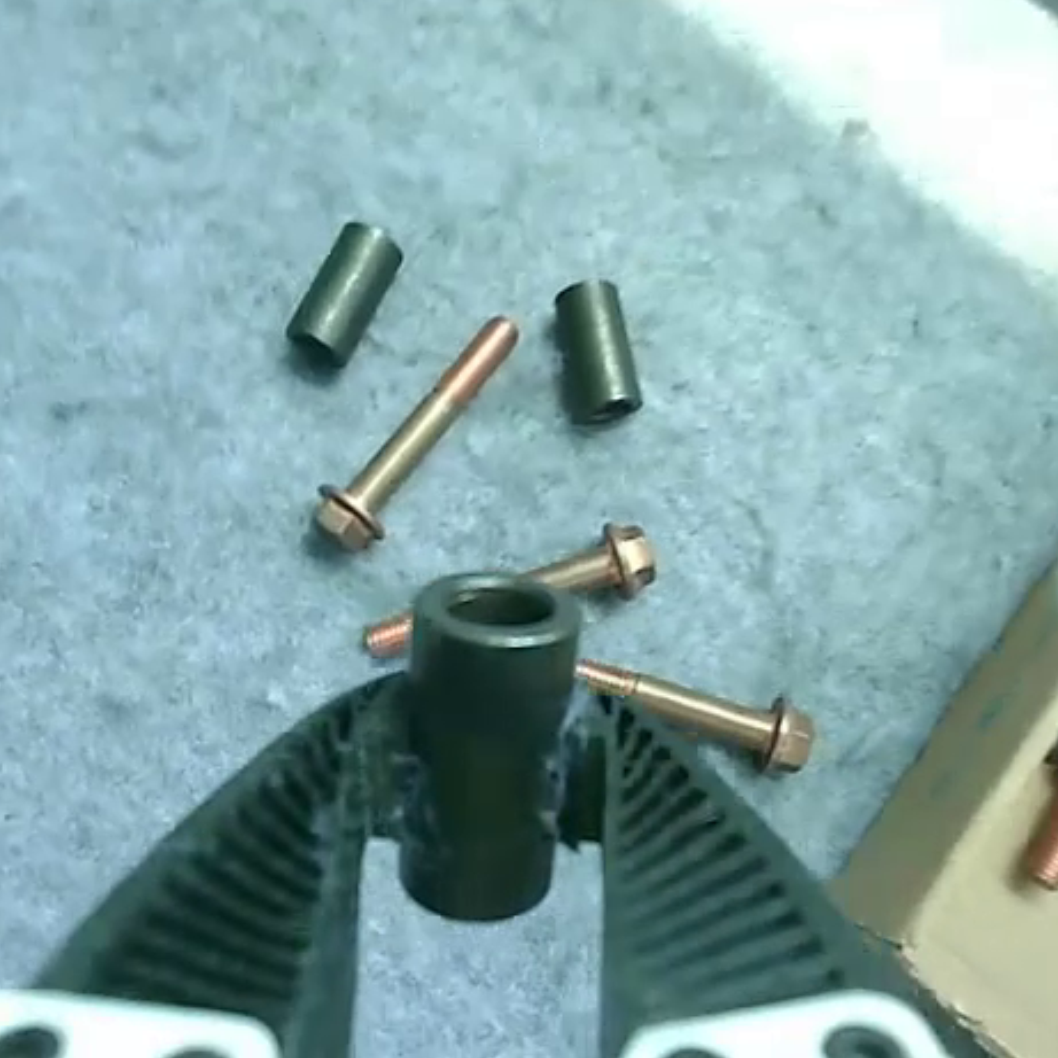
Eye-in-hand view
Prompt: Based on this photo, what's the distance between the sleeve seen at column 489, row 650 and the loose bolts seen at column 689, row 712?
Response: About 16.2 centimetres.

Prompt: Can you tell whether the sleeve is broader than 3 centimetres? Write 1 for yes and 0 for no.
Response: 0

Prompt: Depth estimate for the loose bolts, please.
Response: It's about 25.8 centimetres away.

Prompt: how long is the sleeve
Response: My estimate is 3.9 centimetres.

